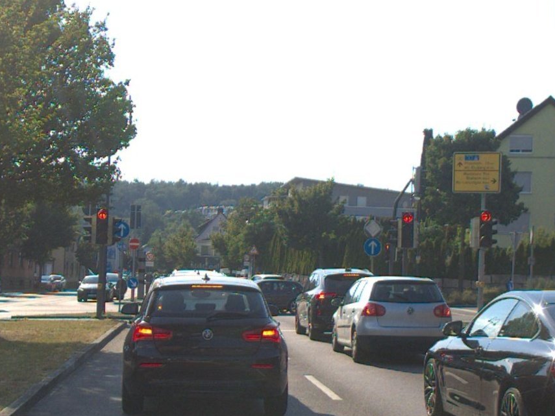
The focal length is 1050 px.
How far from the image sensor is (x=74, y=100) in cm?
2090

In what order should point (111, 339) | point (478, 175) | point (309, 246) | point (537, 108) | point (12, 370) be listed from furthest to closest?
point (537, 108) → point (309, 246) → point (478, 175) → point (111, 339) → point (12, 370)

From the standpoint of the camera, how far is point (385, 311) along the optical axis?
17.9 m

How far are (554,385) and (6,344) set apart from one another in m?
13.6

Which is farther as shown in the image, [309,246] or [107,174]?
[309,246]

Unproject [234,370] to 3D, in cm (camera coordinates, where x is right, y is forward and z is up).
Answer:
(-43, 1046, -155)

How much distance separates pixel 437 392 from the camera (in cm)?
1110

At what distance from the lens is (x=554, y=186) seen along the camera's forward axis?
76.8 metres

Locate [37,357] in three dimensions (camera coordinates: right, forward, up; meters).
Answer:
(-3.77, 16.21, -2.25)

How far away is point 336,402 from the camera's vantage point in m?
12.5

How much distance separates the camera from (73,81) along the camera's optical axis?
23182 mm

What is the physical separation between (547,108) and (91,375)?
66718 millimetres

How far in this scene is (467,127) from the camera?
6292 cm

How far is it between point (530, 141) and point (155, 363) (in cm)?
7017

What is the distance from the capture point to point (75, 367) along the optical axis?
15.5m

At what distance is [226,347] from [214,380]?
0.48 m

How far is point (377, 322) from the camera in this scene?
709 inches

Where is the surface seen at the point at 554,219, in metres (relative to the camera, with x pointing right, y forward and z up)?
(19.74, 76.68, -0.78)

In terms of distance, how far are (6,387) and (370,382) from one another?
5.42m

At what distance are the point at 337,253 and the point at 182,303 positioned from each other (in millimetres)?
60587

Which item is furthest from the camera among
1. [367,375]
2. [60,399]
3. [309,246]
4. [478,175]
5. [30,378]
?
[309,246]

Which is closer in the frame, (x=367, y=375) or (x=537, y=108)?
(x=367, y=375)

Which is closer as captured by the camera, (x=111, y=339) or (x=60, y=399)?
(x=60, y=399)
